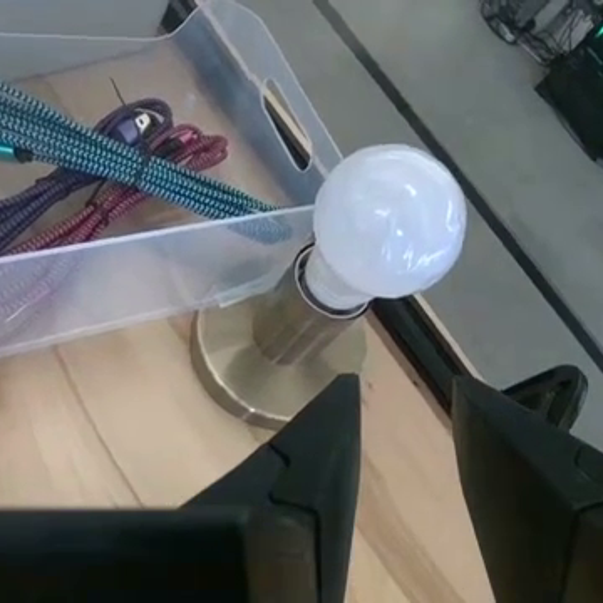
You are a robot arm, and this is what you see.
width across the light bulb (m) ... 0.06
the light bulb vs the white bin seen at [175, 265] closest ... light bulb
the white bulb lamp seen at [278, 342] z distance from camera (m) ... 0.27
